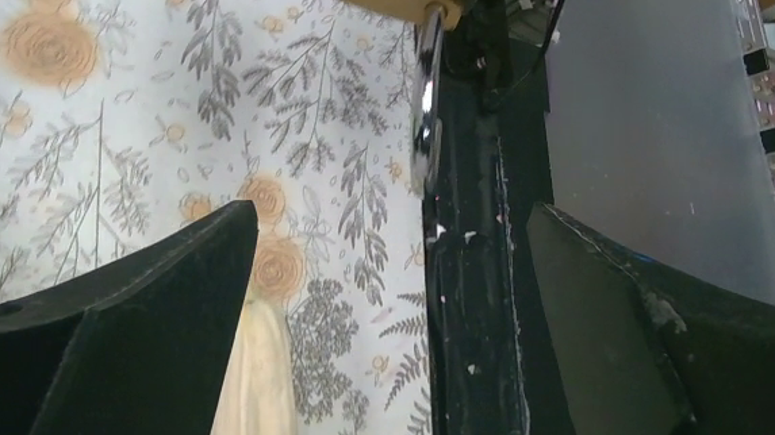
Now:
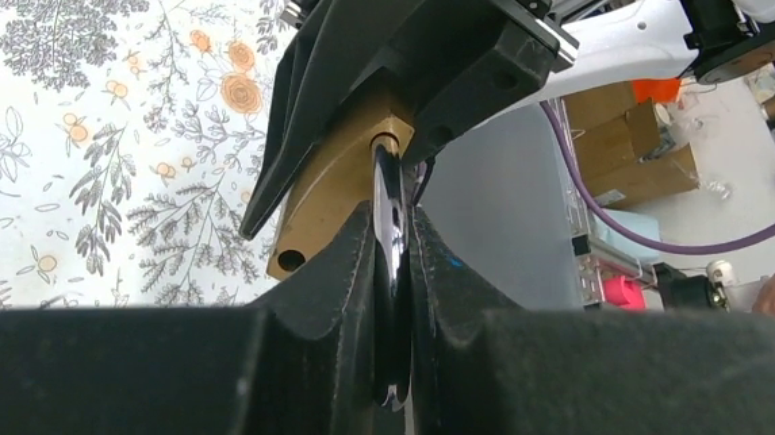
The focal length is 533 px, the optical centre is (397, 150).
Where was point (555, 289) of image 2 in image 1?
[722, 117]
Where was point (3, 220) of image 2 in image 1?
[124, 94]
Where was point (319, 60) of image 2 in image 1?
moved
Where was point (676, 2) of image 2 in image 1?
out of view
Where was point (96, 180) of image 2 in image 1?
[204, 42]
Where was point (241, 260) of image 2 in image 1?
[367, 111]
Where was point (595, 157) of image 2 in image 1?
out of view
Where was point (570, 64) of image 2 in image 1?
moved
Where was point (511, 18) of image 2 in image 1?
moved
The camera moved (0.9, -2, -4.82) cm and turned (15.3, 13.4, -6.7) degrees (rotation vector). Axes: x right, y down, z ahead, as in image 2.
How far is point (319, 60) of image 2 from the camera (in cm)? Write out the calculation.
Same point in image 1: it moved, so can't triangulate
Depth ≈ 16.6 cm
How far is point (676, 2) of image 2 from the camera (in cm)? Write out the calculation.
Same point in image 1: out of view, so can't triangulate
Depth ≈ 42.8 cm
